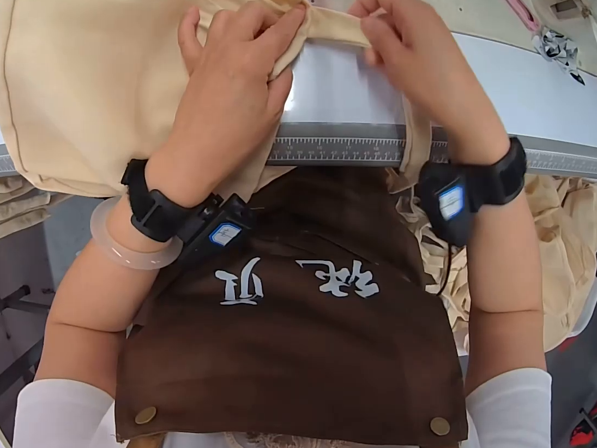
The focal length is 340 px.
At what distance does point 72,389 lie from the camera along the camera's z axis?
182mm

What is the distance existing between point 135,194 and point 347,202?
0.268 metres

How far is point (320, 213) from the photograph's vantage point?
42.6cm

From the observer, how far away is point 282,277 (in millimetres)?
278

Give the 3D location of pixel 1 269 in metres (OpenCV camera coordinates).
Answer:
(-1.223, 0.225, 0.991)

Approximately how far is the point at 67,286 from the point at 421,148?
1.071 feet

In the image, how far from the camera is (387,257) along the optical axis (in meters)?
0.423

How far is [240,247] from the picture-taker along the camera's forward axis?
325 millimetres

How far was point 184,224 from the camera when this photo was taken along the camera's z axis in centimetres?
24.4

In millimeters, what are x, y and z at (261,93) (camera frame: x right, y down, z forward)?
(-21, -83, 203)

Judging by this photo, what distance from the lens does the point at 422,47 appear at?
186 mm

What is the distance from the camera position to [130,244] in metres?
0.235

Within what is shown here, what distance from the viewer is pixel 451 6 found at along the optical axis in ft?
0.815

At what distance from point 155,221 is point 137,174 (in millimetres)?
37

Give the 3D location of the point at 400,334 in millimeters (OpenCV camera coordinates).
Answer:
(77, 79, 229)

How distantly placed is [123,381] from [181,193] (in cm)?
13.4
